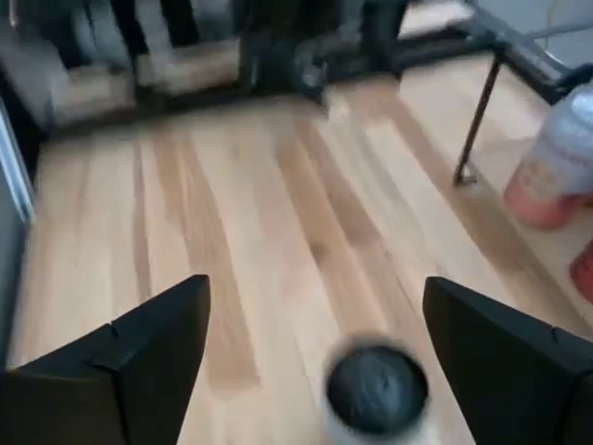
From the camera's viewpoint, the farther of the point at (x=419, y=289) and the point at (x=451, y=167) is the point at (x=451, y=167).
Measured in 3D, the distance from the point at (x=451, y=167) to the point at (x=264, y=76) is 296 mm.
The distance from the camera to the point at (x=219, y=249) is 475 mm.
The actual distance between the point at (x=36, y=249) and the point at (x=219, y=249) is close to 243 mm.
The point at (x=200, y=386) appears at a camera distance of 377 mm.
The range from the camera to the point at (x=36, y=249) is 498 mm.
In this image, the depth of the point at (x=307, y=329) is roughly 403 mm.
